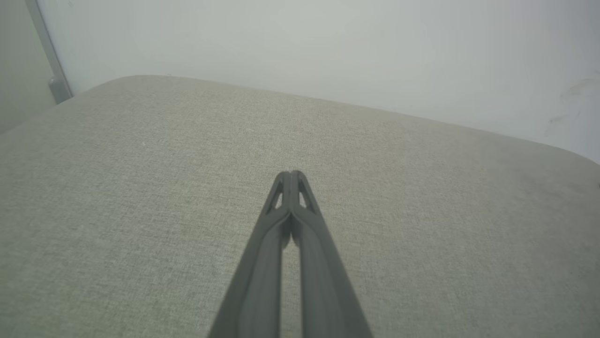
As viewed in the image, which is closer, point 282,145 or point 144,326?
point 144,326

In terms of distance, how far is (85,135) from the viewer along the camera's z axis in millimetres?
265

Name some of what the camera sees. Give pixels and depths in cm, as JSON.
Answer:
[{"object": "pale wall", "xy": [328, 47], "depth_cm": 56.7}, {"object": "grey upright strip", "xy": [50, 50], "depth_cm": 59.7}]

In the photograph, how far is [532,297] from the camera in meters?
0.195

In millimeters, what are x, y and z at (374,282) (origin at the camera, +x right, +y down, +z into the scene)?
(61, 100, 187)

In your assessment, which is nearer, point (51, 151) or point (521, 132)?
point (51, 151)

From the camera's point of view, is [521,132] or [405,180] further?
[521,132]

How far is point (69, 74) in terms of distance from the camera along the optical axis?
65.2 centimetres

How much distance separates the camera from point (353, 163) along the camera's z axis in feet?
0.951

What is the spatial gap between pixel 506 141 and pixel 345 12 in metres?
0.438

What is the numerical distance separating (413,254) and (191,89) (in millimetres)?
421

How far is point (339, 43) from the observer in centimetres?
56.0

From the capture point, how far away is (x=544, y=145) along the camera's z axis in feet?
1.547

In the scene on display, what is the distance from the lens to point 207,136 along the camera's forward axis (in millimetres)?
290

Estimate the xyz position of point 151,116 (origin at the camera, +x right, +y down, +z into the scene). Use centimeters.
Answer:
(-20.6, -6.2, 31.2)

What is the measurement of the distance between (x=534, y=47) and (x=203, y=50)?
83.3 centimetres

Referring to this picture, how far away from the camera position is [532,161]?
1.260ft

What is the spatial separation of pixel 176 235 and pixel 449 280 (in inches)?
9.32
